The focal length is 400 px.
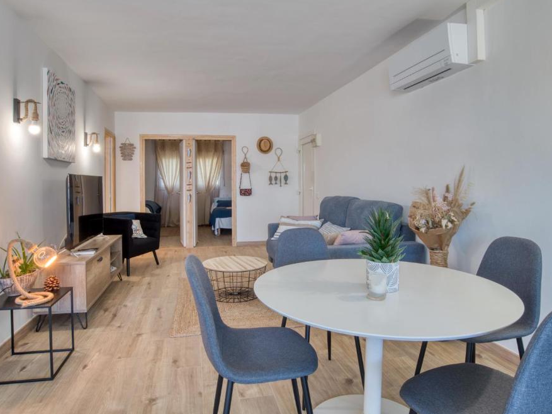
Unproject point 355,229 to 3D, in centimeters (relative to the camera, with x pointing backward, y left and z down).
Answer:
(-421, -83, 23)

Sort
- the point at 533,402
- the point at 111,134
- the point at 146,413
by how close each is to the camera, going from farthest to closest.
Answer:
the point at 111,134
the point at 146,413
the point at 533,402

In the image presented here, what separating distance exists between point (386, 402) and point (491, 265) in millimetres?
894

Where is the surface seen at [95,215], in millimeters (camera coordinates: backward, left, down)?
(-4072, 1788, 85)

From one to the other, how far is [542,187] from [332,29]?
1930 millimetres

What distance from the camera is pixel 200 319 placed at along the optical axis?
56.8 inches

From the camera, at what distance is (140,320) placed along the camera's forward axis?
3.42 m

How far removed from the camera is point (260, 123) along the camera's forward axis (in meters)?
7.31

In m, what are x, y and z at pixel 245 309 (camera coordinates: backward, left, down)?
(-3.69, 0.27, 0.93)

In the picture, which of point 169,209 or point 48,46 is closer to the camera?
point 48,46

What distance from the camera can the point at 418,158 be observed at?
3.56 meters

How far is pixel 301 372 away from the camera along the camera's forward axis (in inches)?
58.5

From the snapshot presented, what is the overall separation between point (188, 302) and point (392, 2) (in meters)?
3.03

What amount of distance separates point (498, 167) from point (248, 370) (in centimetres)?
214

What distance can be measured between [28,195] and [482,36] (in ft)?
11.6

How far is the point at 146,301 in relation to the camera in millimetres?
3966

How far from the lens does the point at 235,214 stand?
24.2 ft

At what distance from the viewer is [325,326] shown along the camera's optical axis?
48.6 inches

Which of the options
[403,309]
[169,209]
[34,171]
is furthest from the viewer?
[169,209]

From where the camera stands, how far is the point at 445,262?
9.32ft

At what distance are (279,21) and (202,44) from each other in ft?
2.76

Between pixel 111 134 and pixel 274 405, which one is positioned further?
pixel 111 134

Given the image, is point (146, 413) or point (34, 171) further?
point (34, 171)
